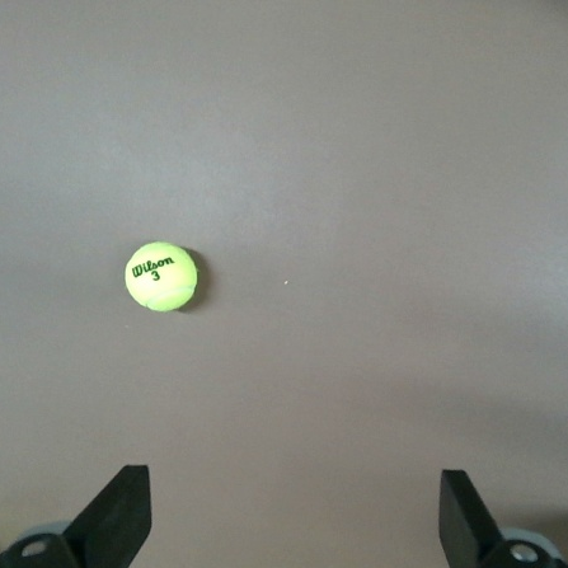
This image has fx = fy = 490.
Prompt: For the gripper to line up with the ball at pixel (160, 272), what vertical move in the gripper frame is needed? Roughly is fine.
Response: On the wrist cam picture, the ball at pixel (160, 272) is away from where the fingers aim, vertically, by 0.07 m up.

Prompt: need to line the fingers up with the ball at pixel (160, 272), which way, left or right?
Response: The ball at pixel (160, 272) is positioned to the gripper's left.

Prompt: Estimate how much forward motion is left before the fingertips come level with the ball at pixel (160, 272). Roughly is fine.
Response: Looking down the gripper's axis, the fingertips are behind the ball at pixel (160, 272) by 0.31 m.

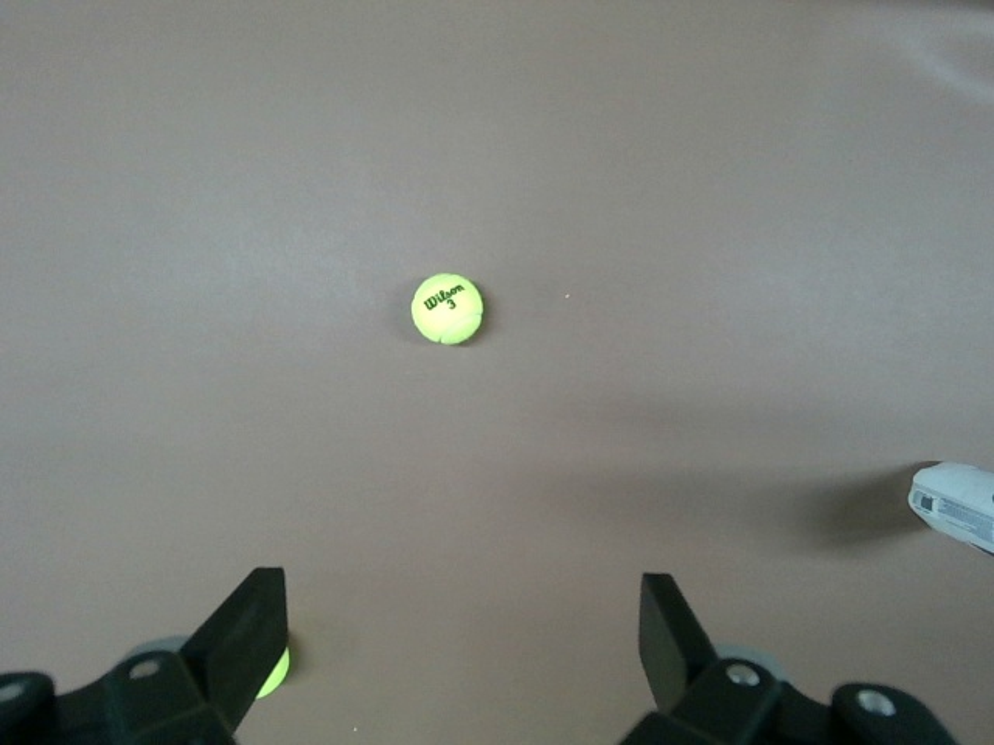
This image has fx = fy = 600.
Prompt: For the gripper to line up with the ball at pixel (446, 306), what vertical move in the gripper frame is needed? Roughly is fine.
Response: On the wrist cam picture, the ball at pixel (446, 306) is away from where the fingers aim, vertically, by 0.09 m up.

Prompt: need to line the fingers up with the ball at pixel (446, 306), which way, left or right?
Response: The ball at pixel (446, 306) is positioned to the gripper's left.

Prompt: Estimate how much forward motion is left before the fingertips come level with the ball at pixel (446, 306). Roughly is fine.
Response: Looking down the gripper's axis, the fingertips are behind the ball at pixel (446, 306) by 0.41 m.

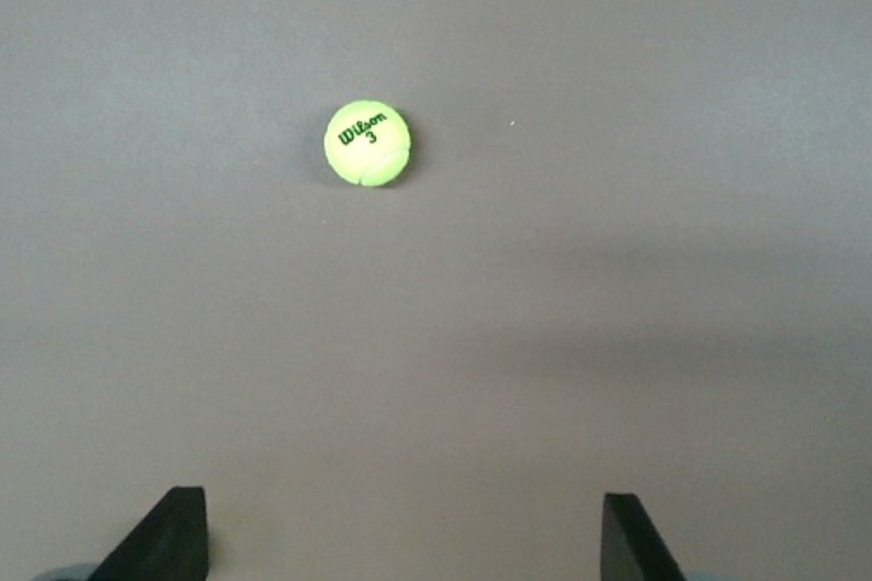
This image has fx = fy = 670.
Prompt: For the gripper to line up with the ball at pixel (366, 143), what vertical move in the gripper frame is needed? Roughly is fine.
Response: On the wrist cam picture, the ball at pixel (366, 143) is away from where the fingers aim, vertically, by 0.13 m up.

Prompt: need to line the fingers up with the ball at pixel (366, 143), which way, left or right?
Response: The ball at pixel (366, 143) is positioned to the gripper's left.

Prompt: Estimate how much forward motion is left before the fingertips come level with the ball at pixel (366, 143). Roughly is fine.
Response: Looking down the gripper's axis, the fingertips are behind the ball at pixel (366, 143) by 0.37 m.

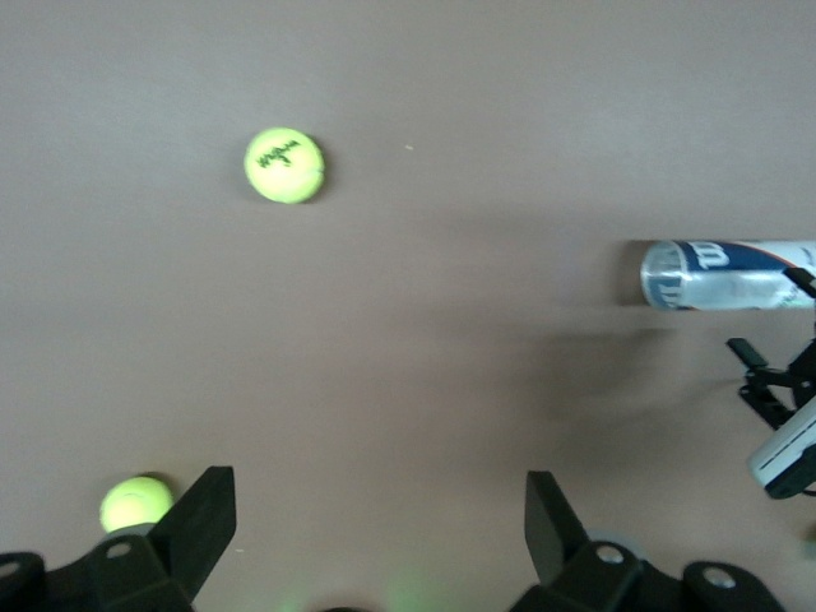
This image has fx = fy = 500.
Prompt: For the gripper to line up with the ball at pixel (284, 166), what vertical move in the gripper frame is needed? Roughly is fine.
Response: On the wrist cam picture, the ball at pixel (284, 166) is away from where the fingers aim, vertically, by 0.17 m up.

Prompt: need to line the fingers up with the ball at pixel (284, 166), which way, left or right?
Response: The ball at pixel (284, 166) is positioned to the gripper's left.

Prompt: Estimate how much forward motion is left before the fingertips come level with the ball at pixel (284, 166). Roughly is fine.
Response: Looking down the gripper's axis, the fingertips are behind the ball at pixel (284, 166) by 0.29 m.

